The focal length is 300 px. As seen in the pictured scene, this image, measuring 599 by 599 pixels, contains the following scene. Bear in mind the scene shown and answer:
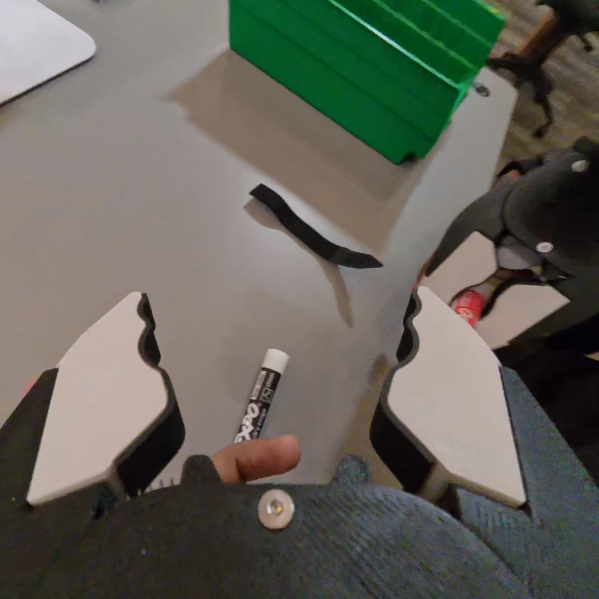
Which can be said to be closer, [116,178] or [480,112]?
[116,178]

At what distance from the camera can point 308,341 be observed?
0.263 metres

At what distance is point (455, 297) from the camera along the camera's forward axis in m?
0.216

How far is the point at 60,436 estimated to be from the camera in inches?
2.41

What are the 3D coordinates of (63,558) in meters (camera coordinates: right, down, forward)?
(-0.035, 0.038, 0.042)

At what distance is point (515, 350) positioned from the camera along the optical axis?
1.258 feet

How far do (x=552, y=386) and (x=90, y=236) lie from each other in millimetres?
446

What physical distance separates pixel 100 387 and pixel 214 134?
321mm

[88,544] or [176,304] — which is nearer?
[88,544]

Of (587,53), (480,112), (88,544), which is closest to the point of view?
(88,544)

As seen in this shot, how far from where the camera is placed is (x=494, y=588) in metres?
0.043

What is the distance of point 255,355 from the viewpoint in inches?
9.59

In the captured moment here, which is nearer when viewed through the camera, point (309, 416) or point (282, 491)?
point (282, 491)

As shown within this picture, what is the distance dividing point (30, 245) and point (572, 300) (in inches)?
14.60

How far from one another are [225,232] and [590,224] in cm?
25.0

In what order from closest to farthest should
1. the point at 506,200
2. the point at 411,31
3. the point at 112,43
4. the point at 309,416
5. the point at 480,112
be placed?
the point at 506,200, the point at 309,416, the point at 112,43, the point at 411,31, the point at 480,112

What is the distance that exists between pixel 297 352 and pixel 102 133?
0.277 meters

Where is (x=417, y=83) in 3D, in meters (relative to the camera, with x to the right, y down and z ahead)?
(0.115, -0.212, 0.308)

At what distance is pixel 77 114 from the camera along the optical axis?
0.279 metres

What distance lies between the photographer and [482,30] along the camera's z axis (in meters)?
0.409

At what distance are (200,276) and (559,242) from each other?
243 mm

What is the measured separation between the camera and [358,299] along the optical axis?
29.6 cm

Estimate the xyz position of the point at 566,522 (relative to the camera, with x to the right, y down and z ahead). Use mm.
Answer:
(46, 39, 55)
